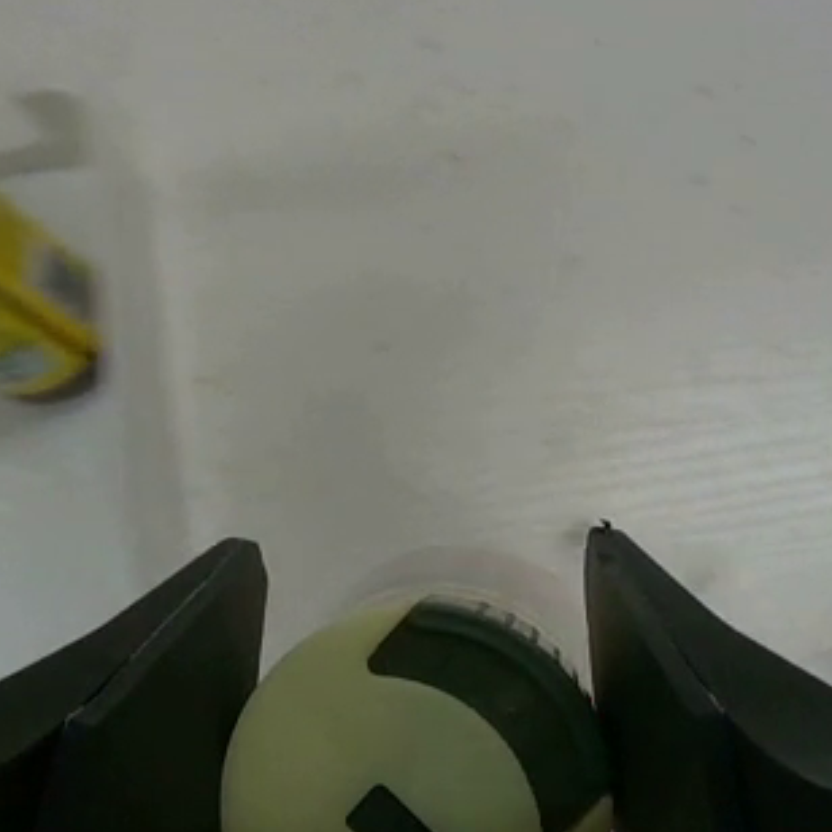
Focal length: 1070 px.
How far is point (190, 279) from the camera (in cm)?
31.9
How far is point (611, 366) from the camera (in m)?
0.296
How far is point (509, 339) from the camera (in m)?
0.302
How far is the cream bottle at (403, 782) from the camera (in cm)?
10.5
